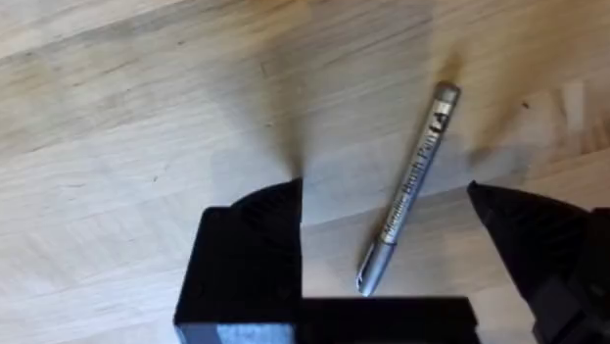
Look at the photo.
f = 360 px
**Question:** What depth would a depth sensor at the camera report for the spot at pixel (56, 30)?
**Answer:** ~174 millimeters.

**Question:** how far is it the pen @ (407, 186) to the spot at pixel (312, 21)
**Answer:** ~105 millimeters.

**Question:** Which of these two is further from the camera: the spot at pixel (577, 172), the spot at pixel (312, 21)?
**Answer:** The spot at pixel (577, 172).

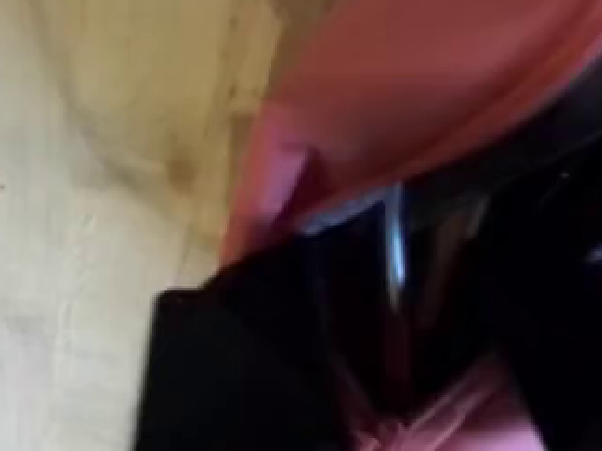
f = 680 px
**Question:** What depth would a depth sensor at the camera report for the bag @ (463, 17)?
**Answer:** ~163 millimeters.

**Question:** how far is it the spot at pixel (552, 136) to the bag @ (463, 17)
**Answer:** ~41 millimeters.

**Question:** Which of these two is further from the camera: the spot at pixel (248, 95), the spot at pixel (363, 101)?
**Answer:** The spot at pixel (248, 95).

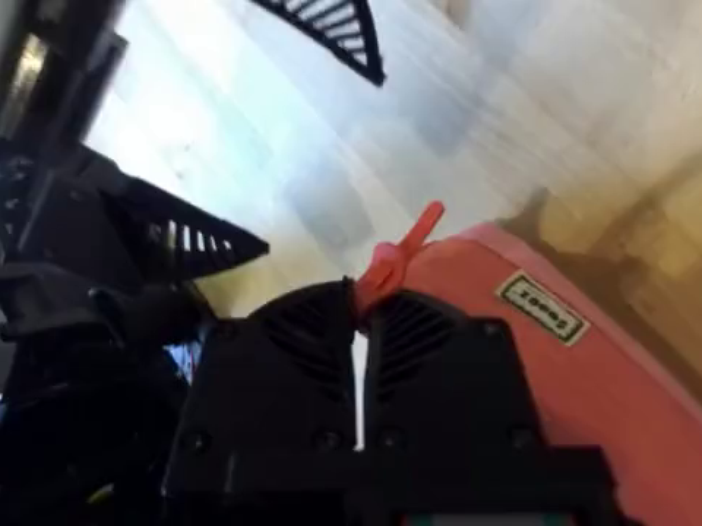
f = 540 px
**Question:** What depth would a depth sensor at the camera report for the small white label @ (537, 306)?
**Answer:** ~229 millimeters.

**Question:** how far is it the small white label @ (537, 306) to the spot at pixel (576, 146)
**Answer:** ~80 millimeters.

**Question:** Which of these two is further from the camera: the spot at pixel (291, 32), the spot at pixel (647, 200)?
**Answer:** The spot at pixel (291, 32).

